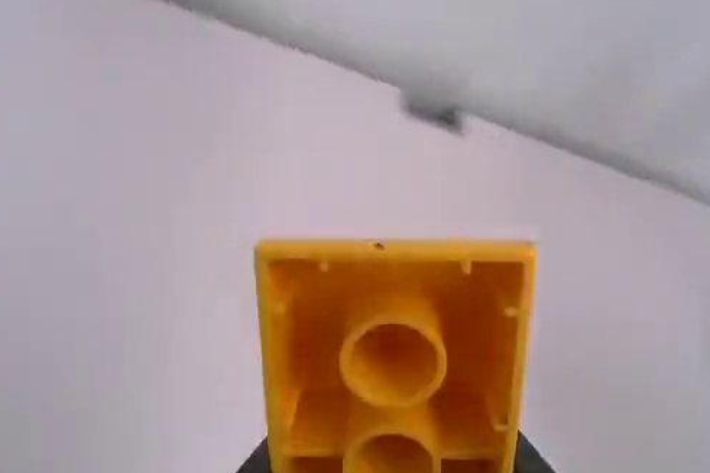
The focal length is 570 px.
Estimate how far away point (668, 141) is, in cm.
61.5
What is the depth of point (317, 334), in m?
0.08
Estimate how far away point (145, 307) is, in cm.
30.5
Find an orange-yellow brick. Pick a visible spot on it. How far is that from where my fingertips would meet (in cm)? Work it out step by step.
Where the fingertips would meet: at (392, 459), depth ≈ 9.5 cm
Orange-yellow brick: at (399, 430), depth ≈ 7.3 cm
Forward = object depth - fingertip depth = 7.3 - 9.5 = -2.2 cm
Right of the fingertips ≈ 0.1 cm
Down from the fingertips ≈ -1.2 cm
Distance = √(forward² + right² + down²) = √((-2.2)² + 0.1² + (-1.2)²) = 2.5 cm
